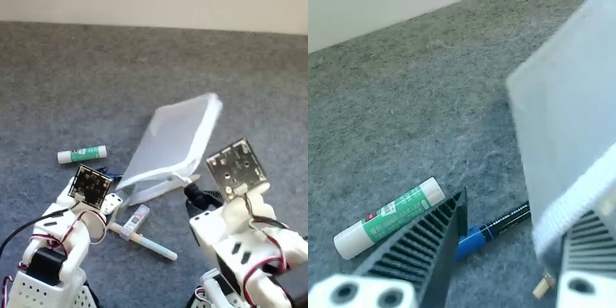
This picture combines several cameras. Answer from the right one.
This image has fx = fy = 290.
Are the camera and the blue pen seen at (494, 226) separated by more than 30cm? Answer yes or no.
No
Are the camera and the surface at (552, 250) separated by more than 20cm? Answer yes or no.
No
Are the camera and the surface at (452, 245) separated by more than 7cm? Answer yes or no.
Yes
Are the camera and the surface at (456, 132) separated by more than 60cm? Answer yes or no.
No
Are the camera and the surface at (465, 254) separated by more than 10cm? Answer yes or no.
Yes
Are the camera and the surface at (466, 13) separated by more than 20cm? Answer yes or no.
Yes
